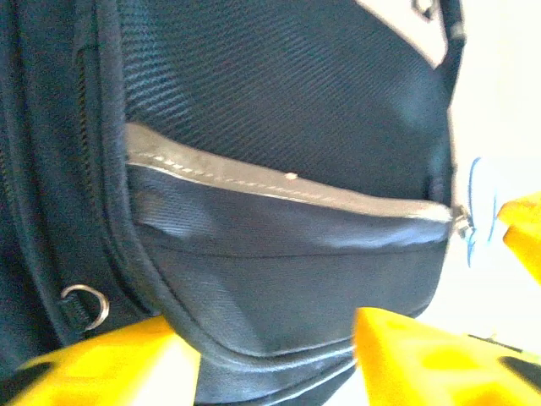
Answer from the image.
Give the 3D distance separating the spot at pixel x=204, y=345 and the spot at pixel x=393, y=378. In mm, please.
50 millimeters.

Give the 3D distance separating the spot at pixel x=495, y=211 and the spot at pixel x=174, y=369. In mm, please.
735 millimeters.

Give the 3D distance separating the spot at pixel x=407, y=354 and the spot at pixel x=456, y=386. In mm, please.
10 millimeters.

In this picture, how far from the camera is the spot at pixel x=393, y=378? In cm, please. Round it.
7 centimeters.

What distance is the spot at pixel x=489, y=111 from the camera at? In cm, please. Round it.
61 centimeters.

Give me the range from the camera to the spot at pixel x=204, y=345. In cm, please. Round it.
9 centimeters.

